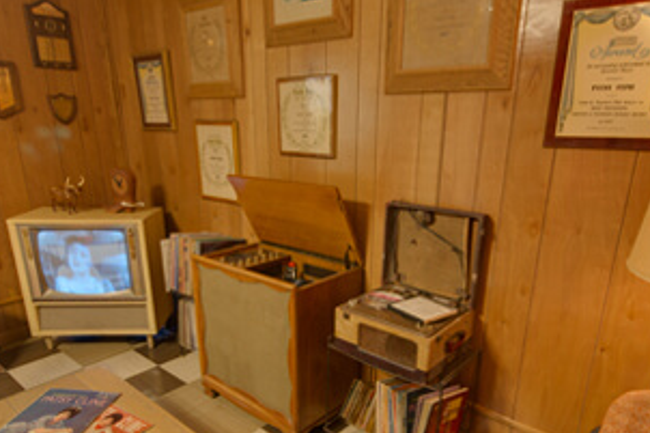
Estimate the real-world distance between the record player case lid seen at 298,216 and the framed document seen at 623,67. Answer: 1.22 m
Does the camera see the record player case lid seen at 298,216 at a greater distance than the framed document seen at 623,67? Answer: yes
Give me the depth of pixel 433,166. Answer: 1.81 m
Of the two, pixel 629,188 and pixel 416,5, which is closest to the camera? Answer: pixel 629,188
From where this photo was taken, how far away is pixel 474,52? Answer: 1.64 m
